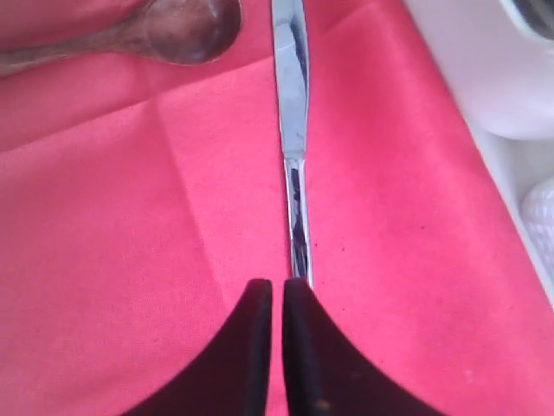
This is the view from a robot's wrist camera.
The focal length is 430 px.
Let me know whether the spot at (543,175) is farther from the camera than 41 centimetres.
no
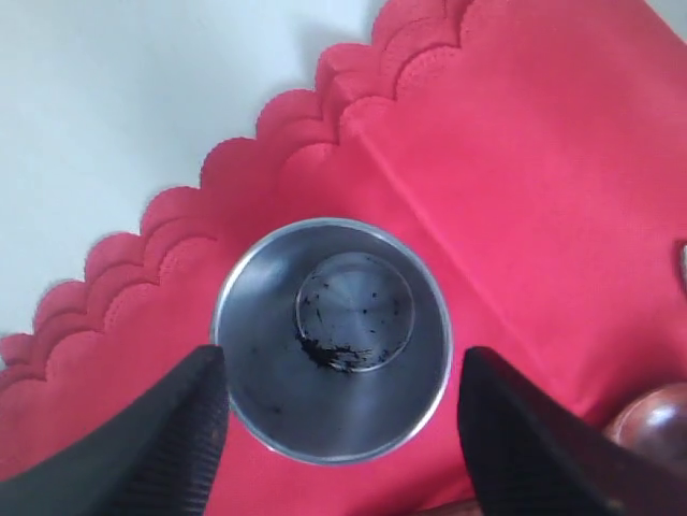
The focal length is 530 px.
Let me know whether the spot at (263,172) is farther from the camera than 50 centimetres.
no
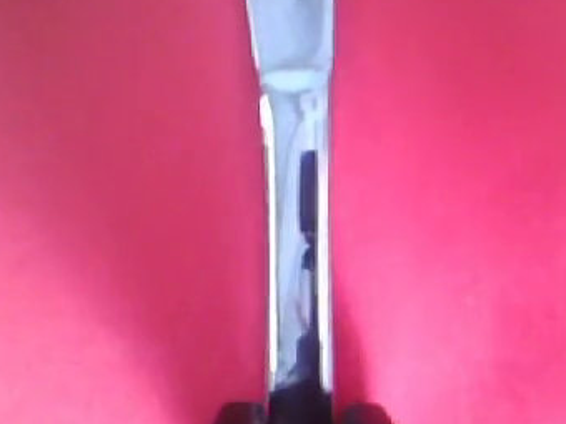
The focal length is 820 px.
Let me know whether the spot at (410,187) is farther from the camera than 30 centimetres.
no
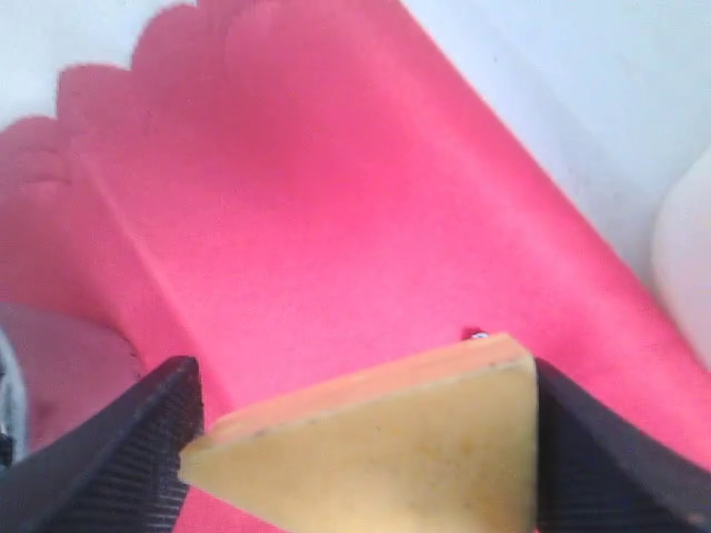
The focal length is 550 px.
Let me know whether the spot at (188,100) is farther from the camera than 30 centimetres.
no
